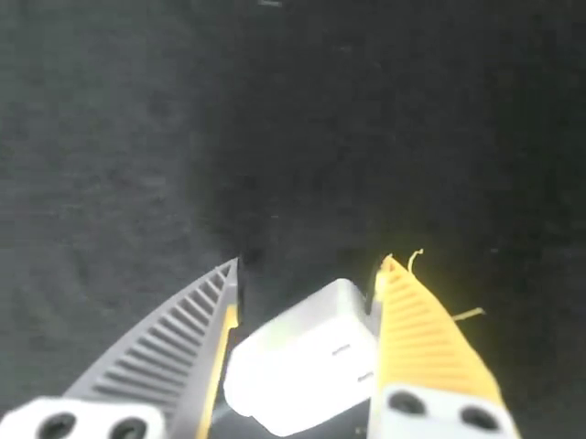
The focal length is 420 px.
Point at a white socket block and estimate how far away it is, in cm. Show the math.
Position in the image: (307, 370)
Endpoints: (275, 318), (335, 415)
Apparent span = √((335 - 275)² + (415 - 318)²) = 114 px
Physical span ≈ 3.3 cm
Depth = focal length × physical span / apparent span = 420 × 3.3 / 114 = 12.2 cm
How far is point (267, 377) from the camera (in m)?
0.120
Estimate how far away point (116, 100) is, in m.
0.112
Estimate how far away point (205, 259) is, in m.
0.130
